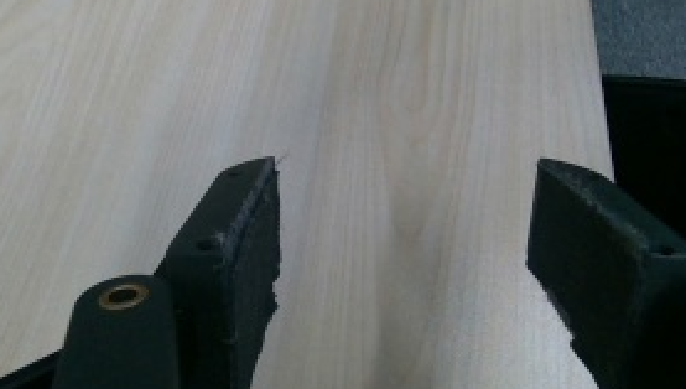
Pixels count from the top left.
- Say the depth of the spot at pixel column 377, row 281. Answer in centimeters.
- about 17.3 cm
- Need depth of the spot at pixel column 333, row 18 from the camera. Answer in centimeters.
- about 22.4 cm
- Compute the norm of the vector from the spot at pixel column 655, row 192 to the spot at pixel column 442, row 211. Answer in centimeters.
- about 24.8 cm
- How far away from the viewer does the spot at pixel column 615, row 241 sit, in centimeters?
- about 7.5 cm
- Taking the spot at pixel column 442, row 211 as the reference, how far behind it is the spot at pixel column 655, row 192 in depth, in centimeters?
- about 17.3 cm
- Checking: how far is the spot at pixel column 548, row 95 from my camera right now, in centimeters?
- about 20.1 cm
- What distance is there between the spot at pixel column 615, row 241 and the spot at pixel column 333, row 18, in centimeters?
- about 17.5 cm
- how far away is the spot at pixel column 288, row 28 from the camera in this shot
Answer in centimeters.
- about 22.3 cm
